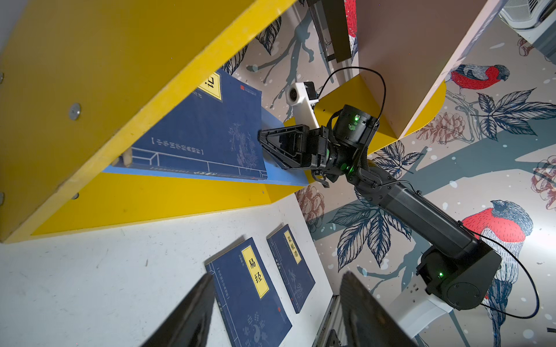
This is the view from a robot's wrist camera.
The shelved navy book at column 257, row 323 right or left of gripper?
left
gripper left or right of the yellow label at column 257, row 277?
right
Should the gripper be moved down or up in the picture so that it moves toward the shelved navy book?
down
